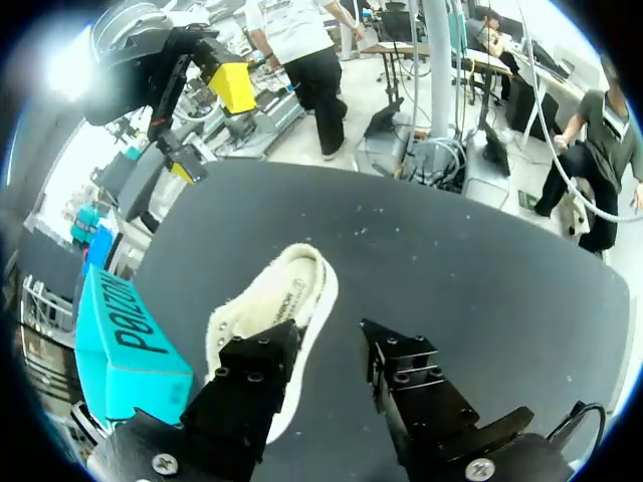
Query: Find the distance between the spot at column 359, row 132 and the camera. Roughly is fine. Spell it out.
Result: One hundred fifty-two centimetres
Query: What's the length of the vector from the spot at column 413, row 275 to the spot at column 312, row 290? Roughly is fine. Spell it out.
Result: Twelve centimetres
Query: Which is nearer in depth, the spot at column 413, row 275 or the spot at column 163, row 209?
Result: The spot at column 413, row 275
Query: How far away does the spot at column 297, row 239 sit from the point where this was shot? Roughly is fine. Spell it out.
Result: Thirty centimetres
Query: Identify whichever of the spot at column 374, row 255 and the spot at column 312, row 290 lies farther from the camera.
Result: The spot at column 374, row 255
